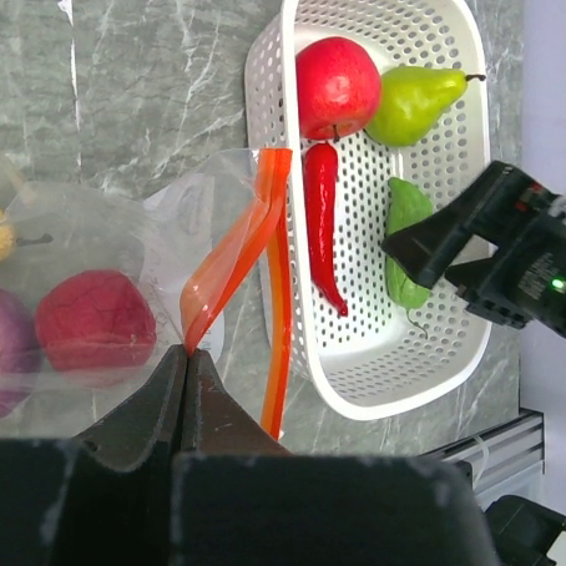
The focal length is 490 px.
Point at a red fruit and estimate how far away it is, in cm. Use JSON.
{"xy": [339, 82], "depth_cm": 37.1}
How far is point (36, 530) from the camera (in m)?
0.031
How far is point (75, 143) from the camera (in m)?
0.341
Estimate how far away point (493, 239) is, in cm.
34.4
